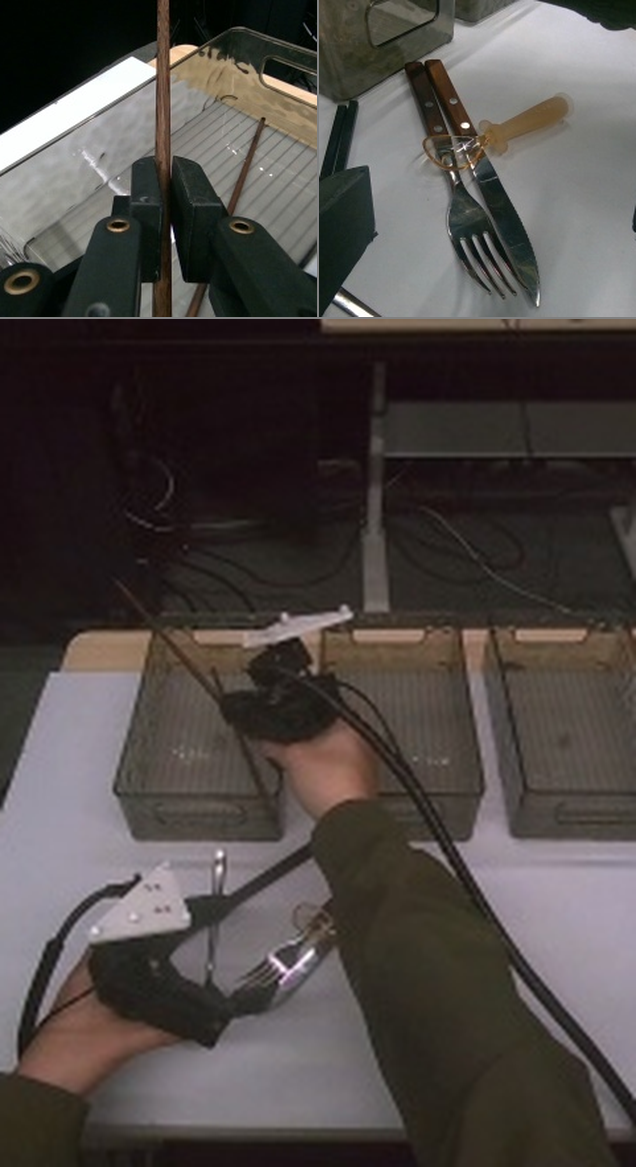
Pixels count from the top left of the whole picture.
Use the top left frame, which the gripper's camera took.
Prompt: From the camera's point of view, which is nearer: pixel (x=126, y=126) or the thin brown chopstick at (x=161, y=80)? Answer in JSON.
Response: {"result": "thin brown chopstick at (x=161, y=80)"}

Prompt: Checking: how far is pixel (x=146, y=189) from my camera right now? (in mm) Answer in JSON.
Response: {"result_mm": 80}

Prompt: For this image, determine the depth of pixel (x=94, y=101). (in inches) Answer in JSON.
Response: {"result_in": 13.2}

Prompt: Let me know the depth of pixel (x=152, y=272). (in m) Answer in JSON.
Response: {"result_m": 0.074}

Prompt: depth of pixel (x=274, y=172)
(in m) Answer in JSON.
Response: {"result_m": 0.250}

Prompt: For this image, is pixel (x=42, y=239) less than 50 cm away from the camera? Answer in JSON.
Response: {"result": true}

